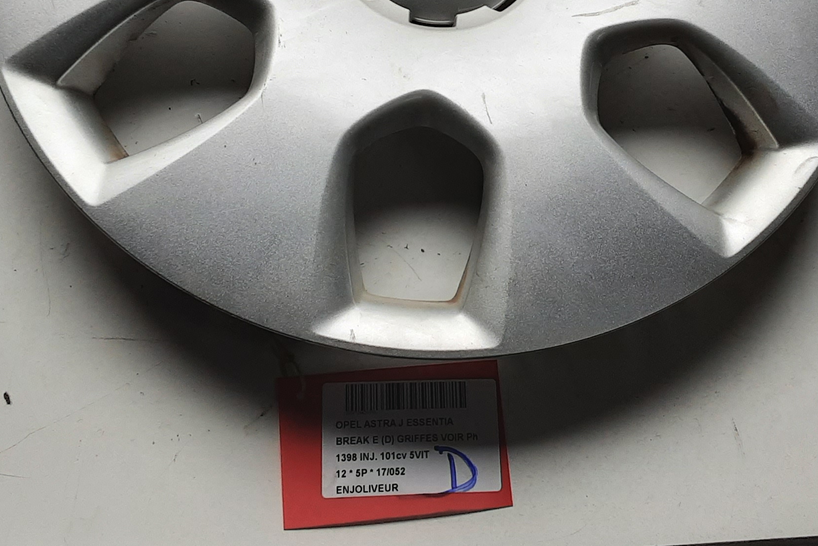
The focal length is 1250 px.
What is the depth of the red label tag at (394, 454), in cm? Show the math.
Opposite edges: (279, 454), (504, 433)
True size ≈ 10.0 cm
Size in pixels = √((504 - 279)² + (454 - 433)²) = 226 px
Depth = focal length × true size / size in pixels = 1250 × 10.0 / 226 = 55.3 cm
